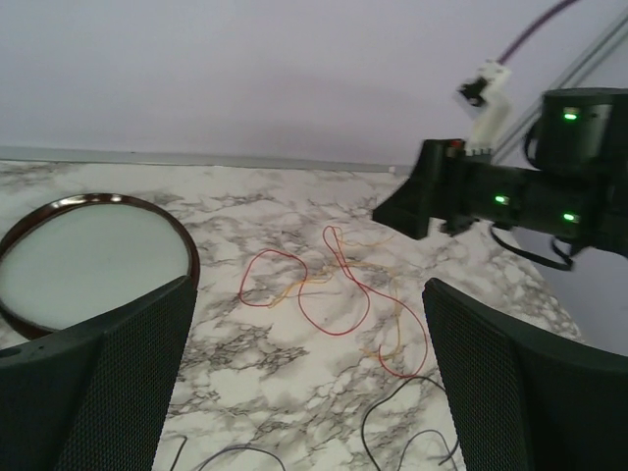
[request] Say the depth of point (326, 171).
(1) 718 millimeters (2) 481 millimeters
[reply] (1)
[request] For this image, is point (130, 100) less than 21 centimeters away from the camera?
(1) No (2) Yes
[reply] (1)
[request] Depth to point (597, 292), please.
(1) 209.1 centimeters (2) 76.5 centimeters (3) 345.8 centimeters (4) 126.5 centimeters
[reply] (2)
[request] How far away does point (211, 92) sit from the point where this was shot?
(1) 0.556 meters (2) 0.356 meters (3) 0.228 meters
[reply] (1)
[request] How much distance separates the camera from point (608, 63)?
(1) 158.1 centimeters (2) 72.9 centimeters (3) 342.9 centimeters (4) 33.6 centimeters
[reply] (2)
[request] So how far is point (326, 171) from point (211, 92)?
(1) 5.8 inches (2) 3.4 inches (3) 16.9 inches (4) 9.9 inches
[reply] (4)
